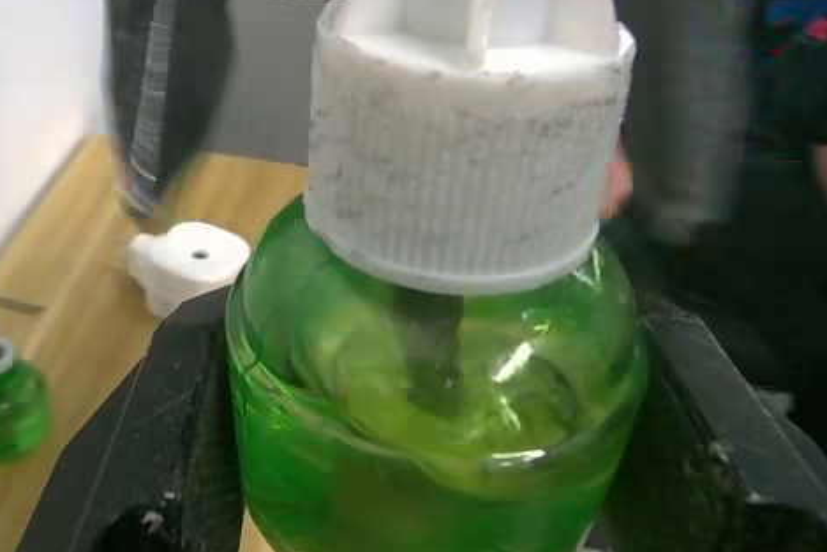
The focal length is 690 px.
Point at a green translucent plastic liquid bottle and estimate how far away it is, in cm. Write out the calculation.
Location: (431, 440)
Edge pixels: (234, 391), (623, 448)
Size in pixels = √((623 - 234)² + (448 - 391)²) = 393 px
True size ≈ 3.9 cm
Distance = focal length × true size / size in pixels = 690 × 3.9 / 393 = 6.8 cm
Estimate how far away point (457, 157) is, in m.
0.05
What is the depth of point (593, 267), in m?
0.07
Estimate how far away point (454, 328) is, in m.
0.06
